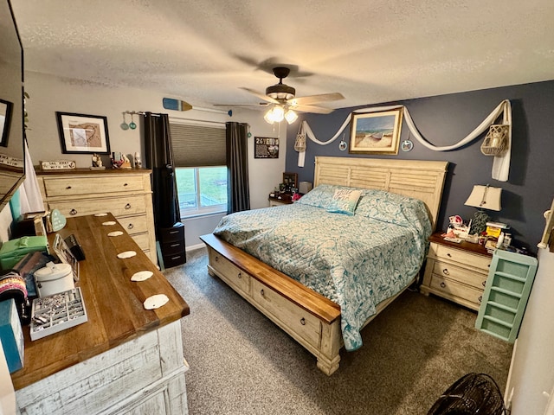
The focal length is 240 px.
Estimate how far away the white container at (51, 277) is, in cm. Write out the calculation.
Endpoints: (34, 282), (73, 272)
Physical span ≈ 14.3 cm
Apparent span = √((73 − 34)² + (282 − 272)²) = 40 px
Depth = focal length × physical span ÷ apparent span = 240 × 14.3 ÷ 40 = 85.8 cm
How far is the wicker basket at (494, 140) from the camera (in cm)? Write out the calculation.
Endpoints: (494, 124), (494, 156)
Physical span ≈ 32.1 cm
Apparent span = 156 − 124 = 32 px
Depth = focal length × physical span ÷ apparent span = 240 × 32.1 ÷ 32 = 240.8 cm
